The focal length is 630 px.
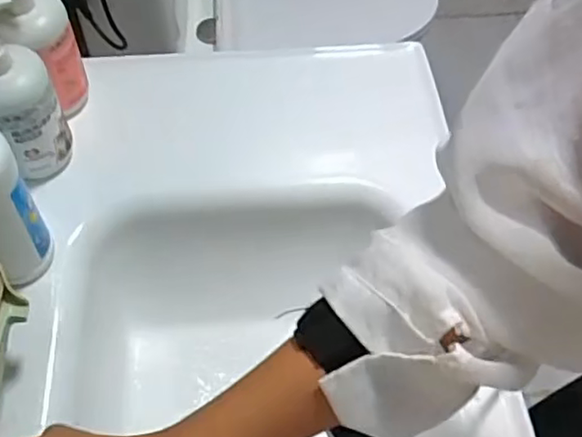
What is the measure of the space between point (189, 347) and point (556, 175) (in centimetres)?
47.5

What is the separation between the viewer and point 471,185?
27.9 cm

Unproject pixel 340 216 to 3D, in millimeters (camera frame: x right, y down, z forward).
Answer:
(49, -2, 642)

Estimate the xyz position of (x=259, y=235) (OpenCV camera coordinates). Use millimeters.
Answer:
(-32, 18, 647)

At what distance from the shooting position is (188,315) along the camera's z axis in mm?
665

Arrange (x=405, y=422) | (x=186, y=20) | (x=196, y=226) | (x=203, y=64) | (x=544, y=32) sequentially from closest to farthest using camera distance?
(x=544, y=32) < (x=405, y=422) < (x=196, y=226) < (x=203, y=64) < (x=186, y=20)

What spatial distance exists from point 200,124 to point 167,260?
0.749 ft

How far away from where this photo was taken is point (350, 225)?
64.4 cm

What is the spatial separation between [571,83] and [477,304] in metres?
0.103

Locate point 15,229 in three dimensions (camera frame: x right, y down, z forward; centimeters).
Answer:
(-22.2, 0.9, 49.6)

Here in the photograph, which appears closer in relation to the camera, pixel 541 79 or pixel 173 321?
pixel 541 79

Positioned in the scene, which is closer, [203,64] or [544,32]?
[544,32]

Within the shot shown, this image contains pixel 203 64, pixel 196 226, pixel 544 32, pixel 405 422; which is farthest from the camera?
pixel 203 64

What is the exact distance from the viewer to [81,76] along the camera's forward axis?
2.090ft

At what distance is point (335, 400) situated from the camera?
300 millimetres

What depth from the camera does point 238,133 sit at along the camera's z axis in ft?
2.724

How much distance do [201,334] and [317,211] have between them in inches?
7.07

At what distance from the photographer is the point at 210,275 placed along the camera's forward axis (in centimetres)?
65.6

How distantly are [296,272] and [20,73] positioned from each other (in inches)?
12.79

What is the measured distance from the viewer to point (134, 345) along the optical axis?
2.197ft

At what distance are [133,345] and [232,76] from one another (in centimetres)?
32.7

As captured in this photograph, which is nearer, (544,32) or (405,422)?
(544,32)

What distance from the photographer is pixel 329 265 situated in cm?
65.3
